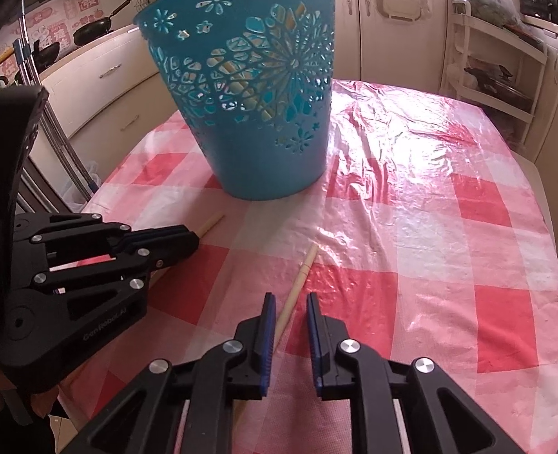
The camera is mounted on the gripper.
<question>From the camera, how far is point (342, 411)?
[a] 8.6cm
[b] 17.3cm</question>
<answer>a</answer>
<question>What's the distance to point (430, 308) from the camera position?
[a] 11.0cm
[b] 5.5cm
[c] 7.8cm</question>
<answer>a</answer>
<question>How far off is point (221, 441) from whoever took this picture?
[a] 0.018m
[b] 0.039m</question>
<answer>b</answer>
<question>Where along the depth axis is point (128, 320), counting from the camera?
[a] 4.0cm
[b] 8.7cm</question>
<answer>b</answer>
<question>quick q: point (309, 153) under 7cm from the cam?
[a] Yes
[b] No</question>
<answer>b</answer>
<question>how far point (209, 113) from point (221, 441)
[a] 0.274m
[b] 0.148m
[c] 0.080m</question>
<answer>b</answer>
